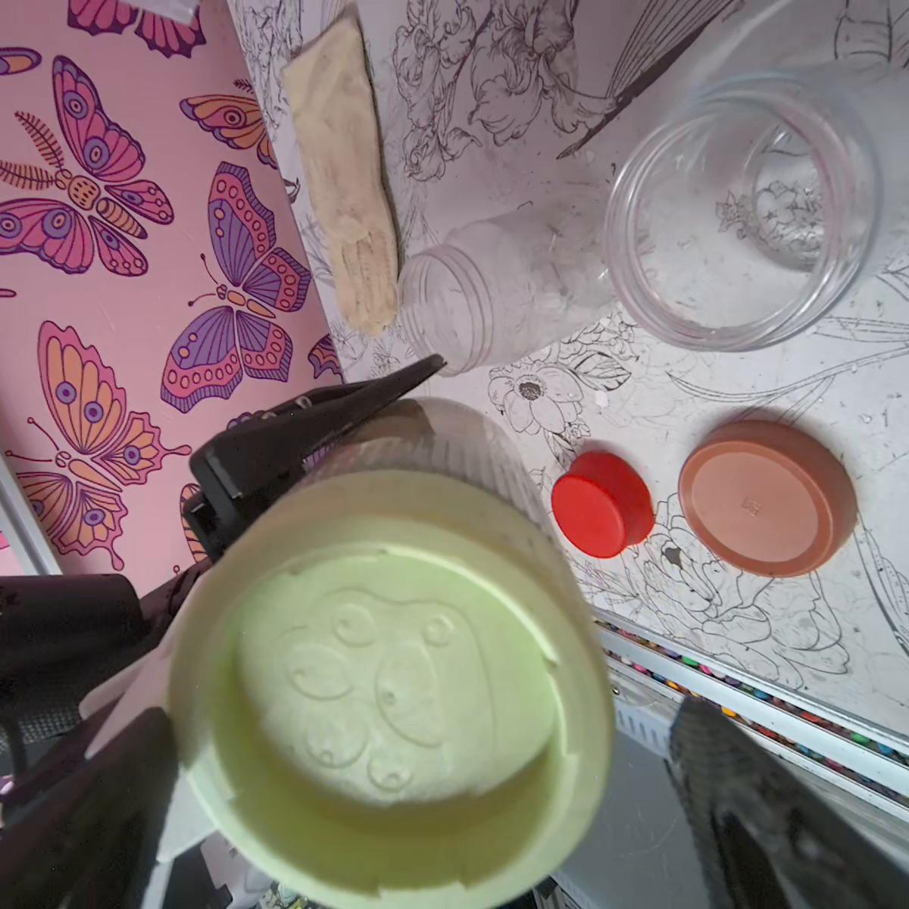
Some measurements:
Query: If the brown lid near (766, 494) is towed to the right on screen, is it being pulled toward the light green lid near (393, 702)? Format: JSON
Result: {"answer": "no"}
Query: A robot must reject the incorrect claim about distance to the camera. Which does it reject: the light green lid near (393, 702) is nearer or the brown lid near (766, 494) is nearer? Format: JSON
Result: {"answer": "the brown lid is nearer"}
Query: Starting at the light green lid near (393, 702) and applying the offset to the brown lid near (766, 494) twice, on which side of the brown lid near (766, 494) do you land, left or right? Format: JSON
Result: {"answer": "right"}
